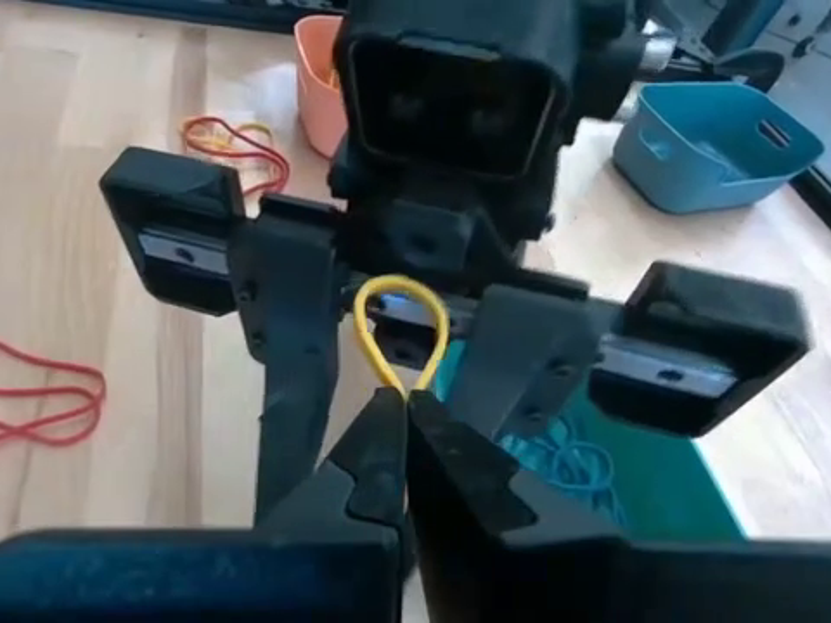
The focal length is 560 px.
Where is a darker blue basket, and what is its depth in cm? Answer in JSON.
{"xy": [682, 144], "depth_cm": 41.1}
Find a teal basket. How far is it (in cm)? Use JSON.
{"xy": [667, 487], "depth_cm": 24.9}
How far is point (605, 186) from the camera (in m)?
0.460
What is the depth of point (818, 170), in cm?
50.9
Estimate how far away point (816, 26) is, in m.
3.486
